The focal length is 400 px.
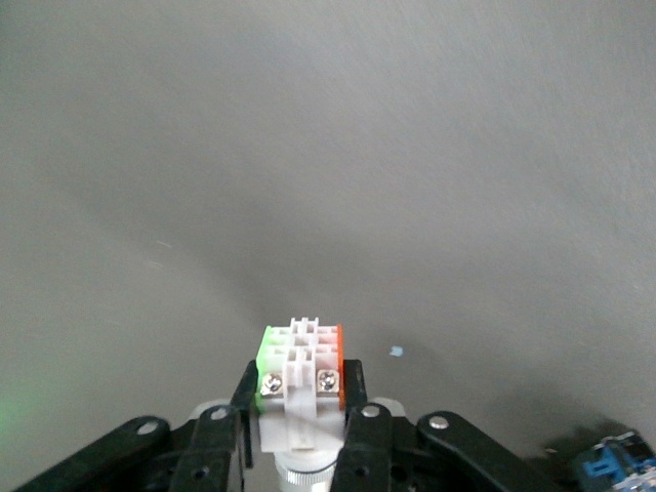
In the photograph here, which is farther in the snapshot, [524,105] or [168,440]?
[524,105]

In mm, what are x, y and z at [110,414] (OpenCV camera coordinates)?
(-187, 139, 333)

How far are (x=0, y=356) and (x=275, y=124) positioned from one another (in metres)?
0.34

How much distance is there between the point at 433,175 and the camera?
0.675 feet

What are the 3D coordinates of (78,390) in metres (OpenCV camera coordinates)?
(-0.216, 0.119, 0.336)

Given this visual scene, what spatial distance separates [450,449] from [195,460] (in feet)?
0.20

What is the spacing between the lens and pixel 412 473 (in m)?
0.11

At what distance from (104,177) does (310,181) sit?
0.485ft

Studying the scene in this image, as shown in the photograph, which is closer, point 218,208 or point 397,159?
point 397,159

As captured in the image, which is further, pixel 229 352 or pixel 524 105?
pixel 229 352

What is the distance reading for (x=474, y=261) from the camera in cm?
21.1

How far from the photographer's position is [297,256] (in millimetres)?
240

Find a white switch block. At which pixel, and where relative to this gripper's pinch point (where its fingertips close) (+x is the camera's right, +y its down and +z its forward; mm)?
[300, 369], offset (0, -23, -33)

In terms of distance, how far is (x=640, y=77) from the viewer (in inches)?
6.70

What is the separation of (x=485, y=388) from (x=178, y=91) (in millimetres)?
250

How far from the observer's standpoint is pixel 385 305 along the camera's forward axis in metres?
0.23

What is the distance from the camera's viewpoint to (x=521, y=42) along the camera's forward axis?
0.587ft

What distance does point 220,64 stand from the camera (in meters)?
0.22
